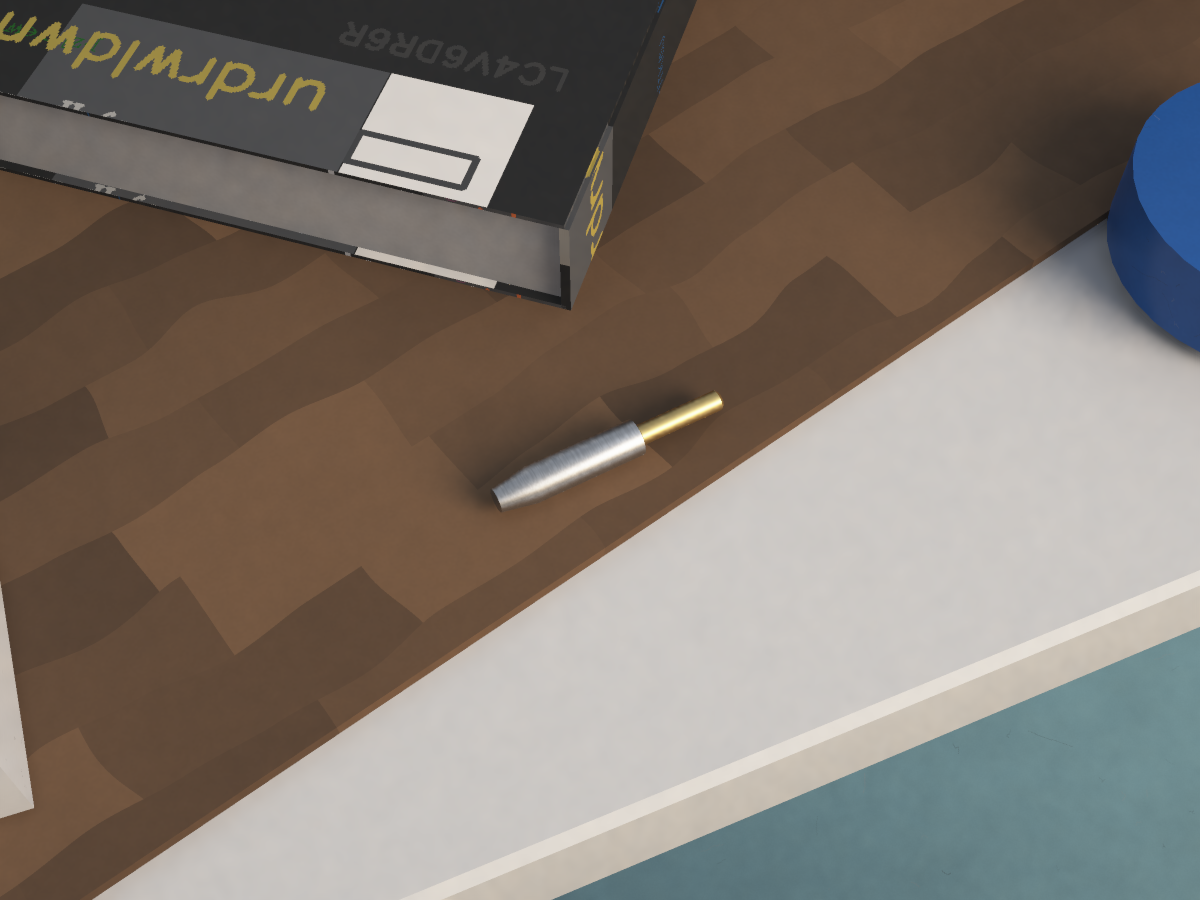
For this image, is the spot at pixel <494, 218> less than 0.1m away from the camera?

No

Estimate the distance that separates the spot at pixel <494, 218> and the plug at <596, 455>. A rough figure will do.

It comes to 0.05m.

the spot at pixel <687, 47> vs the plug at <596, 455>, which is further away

Looks like the spot at pixel <687, 47>.

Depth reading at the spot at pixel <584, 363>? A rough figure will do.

Approximately 0.31m.

